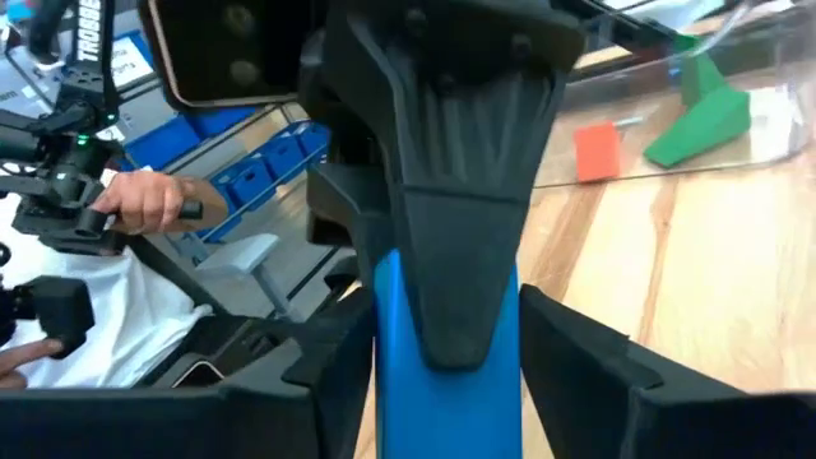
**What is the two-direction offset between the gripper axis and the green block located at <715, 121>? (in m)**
Right 0.196 m, up 0.028 m

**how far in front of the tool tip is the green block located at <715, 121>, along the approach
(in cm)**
19.0 cm

